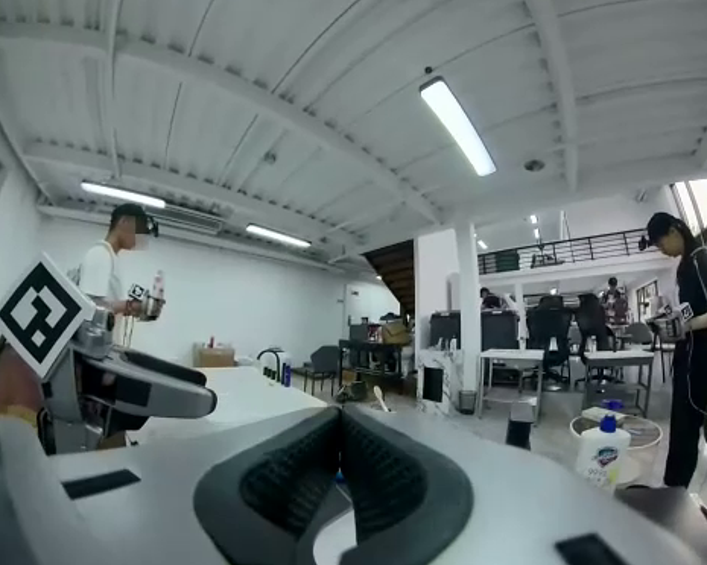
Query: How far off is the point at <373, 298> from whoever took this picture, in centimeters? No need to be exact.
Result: approximately 627 cm
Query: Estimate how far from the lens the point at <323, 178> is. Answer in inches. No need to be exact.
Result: approximately 117 in
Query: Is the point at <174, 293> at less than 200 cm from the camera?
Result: no
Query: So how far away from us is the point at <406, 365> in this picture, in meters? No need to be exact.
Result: approximately 3.94 m
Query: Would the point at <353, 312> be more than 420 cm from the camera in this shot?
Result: yes
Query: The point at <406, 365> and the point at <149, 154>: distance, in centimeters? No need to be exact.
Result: approximately 506 cm
